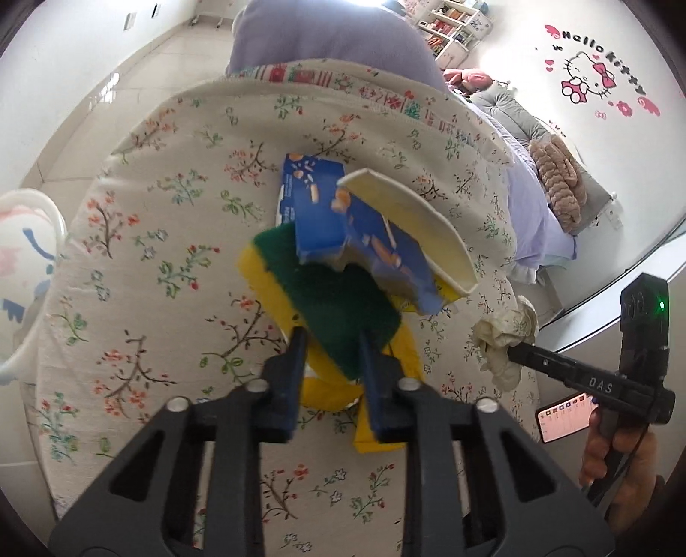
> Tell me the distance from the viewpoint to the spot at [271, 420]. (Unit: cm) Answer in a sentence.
It's roughly 6.8cm from the lens.
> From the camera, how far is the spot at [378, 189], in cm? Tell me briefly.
Looks like 15.5cm.
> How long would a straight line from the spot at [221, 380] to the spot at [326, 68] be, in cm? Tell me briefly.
Close to 28.2cm.
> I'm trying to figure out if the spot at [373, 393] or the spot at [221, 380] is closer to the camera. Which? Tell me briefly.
Looks like the spot at [373, 393].
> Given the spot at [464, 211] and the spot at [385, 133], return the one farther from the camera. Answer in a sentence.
The spot at [464, 211] sits farther back.
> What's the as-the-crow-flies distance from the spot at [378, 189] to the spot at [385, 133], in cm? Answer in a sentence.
I'd say 13.3cm.
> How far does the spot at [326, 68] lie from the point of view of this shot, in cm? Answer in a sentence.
The camera is 20.6cm from the spot at [326, 68].
